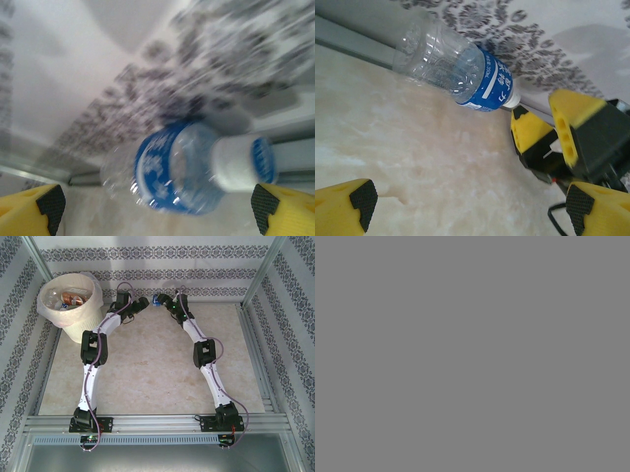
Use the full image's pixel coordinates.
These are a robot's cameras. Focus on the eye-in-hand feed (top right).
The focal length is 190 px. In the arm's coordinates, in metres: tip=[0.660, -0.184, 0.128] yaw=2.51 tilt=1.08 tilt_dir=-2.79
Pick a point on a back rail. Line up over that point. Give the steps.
Back rail: at (344, 35)
Going straight down, the gripper lands at: (384, 191)
Gap right in the picture ≈ -0.057 m
Gap up in the picture ≈ 0.127 m
Picture right, in the arm's axes = (cos(yaw), sin(yaw)) = (cos(2.51), sin(2.51)) = (-0.807, 0.590)
Picture up, in the arm's axes = (-sin(yaw), cos(yaw)) = (-0.590, -0.807)
Move = gap right × picture right + gap up × picture up = -0.057 × (-0.807, 0.590) + 0.127 × (-0.590, -0.807) = (-0.029, -0.136) m
New position = tip + move = (0.660, -0.184) + (-0.029, -0.136) = (0.631, -0.320) m
Distance to move = √((-0.029)² + (-0.136)²) = 0.139 m
Lined up to begin with (within 0.02 m)? 0.139 ≥ 0.02, so no
